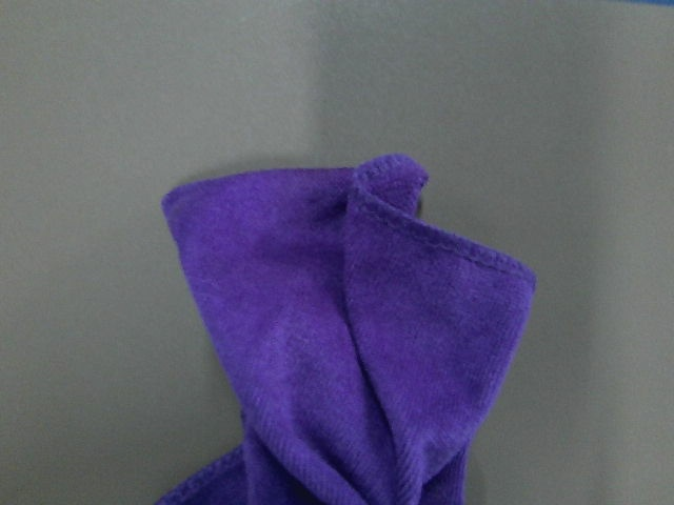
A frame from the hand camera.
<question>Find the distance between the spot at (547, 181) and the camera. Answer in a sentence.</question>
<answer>Seen from the camera, the spot at (547, 181) lies at a depth of 174 mm.</answer>
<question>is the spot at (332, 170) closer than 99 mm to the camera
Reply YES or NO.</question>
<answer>NO.</answer>
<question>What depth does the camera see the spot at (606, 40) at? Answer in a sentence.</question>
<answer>In camera coordinates, the spot at (606, 40) has a depth of 173 mm.</answer>
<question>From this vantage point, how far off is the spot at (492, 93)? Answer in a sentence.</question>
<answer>The depth of the spot at (492, 93) is 173 mm.</answer>
